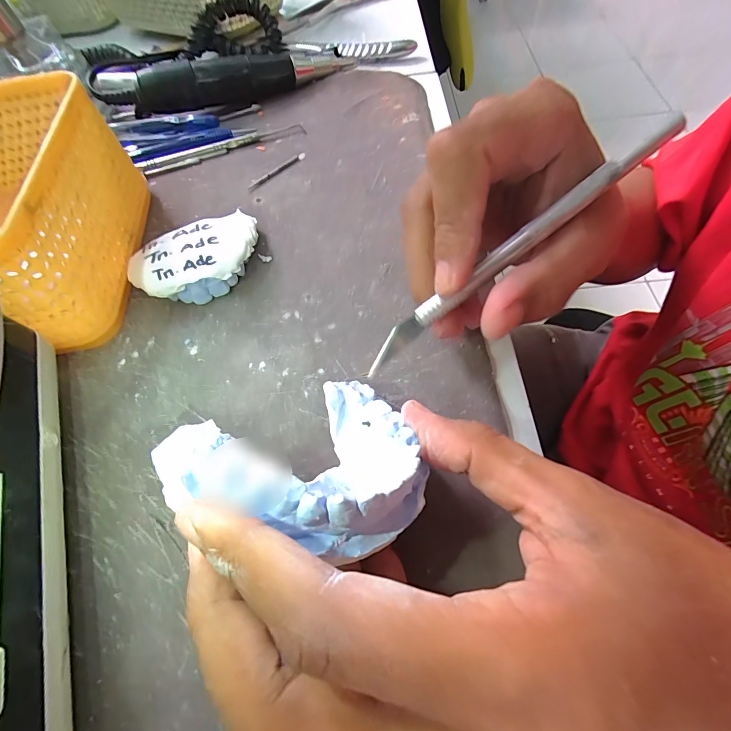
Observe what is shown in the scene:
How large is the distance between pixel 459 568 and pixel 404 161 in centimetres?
22.7

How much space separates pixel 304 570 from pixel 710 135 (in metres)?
0.358

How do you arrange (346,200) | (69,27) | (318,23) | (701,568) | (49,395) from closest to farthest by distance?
(701,568)
(49,395)
(346,200)
(318,23)
(69,27)

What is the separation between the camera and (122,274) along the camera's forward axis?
0.195 m

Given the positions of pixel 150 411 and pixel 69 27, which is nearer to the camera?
pixel 150 411

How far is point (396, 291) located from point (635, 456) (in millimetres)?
276

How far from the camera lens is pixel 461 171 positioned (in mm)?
112

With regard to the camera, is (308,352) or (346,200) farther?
(346,200)

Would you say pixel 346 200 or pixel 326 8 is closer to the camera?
pixel 346 200

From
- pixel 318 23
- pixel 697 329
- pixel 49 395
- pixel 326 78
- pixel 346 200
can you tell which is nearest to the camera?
pixel 49 395

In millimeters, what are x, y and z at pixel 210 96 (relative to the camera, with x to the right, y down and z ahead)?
(-109, -189, 261)

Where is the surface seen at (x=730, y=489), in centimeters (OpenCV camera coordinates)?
(22.6, 7.7, 22.9)

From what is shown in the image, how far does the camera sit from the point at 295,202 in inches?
8.75

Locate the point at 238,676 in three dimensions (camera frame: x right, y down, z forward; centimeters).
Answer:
(-2.6, 6.3, 7.6)

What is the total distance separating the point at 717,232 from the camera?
257mm

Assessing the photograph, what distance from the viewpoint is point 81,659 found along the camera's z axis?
12.7 cm

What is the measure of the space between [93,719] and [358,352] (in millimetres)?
157

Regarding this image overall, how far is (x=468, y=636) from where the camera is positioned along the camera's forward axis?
0.064 metres

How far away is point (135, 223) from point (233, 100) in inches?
5.07

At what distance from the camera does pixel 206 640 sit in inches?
3.21

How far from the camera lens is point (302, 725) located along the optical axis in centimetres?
7.0

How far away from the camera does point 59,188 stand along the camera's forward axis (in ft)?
0.530
